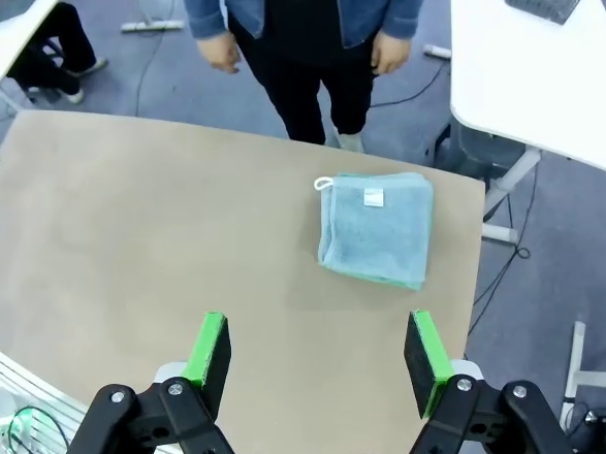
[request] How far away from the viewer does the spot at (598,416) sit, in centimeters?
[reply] 115.0 cm
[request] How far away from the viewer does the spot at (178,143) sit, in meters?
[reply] 0.720 m
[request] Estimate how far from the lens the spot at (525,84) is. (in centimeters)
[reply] 72.1 cm
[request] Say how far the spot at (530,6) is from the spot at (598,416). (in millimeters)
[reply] 1681 mm
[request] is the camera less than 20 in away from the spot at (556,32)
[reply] no
